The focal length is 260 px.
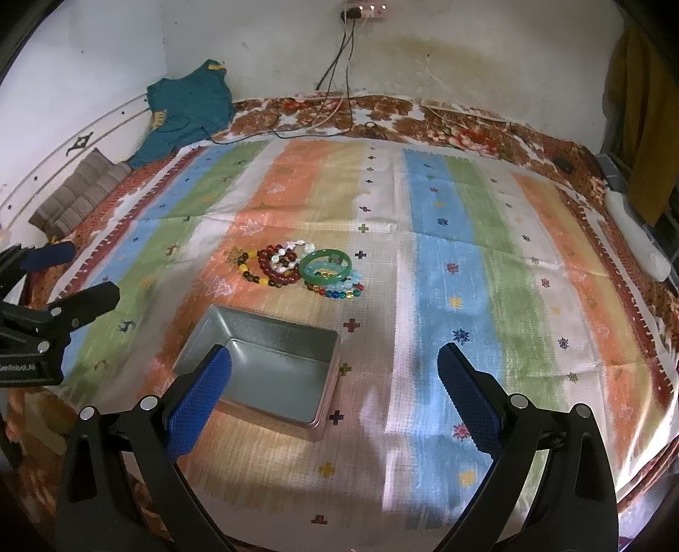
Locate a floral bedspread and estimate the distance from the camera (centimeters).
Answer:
[467,128], 72.1 centimeters

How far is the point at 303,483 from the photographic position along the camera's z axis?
178 millimetres

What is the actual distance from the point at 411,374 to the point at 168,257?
41.1 cm

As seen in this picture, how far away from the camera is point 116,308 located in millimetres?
304

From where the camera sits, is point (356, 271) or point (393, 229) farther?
point (393, 229)

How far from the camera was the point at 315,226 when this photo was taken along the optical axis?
424 mm

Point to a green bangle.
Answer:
(326,265)

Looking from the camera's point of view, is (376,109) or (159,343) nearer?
(159,343)

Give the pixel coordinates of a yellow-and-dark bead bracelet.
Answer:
(250, 271)

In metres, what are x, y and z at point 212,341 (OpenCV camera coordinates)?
(-0.135, 0.068, 0.251)

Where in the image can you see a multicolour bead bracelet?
[340,291]

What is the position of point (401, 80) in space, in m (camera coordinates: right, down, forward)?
(0.243, -0.757, 0.773)

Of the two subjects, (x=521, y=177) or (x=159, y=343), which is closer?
(x=159, y=343)

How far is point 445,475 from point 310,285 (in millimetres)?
281

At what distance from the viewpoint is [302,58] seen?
0.764 m

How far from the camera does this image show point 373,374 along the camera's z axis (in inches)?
10.26

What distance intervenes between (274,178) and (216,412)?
469 millimetres

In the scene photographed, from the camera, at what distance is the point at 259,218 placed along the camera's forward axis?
1.437ft

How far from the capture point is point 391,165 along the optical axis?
22.48 inches

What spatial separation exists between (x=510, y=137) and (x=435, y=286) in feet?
2.624

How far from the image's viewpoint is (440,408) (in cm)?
23.4
